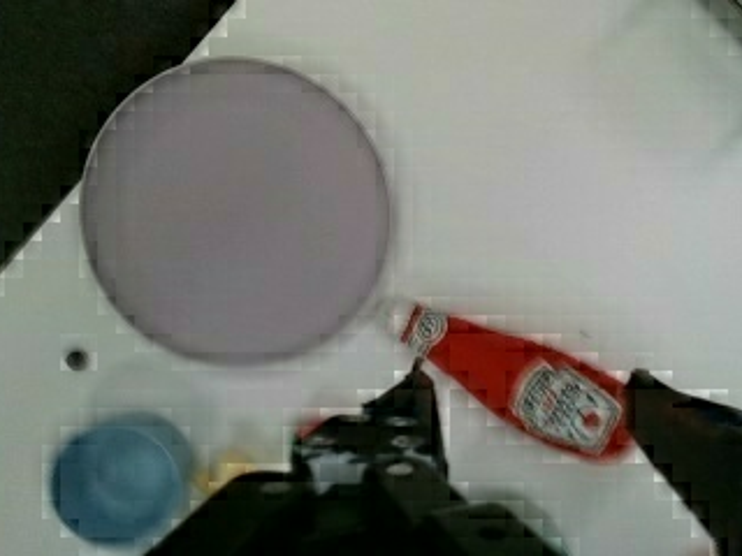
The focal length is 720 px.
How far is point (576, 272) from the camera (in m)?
0.605
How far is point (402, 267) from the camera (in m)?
0.600
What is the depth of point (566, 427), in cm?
56.1
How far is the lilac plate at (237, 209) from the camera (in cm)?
59.0
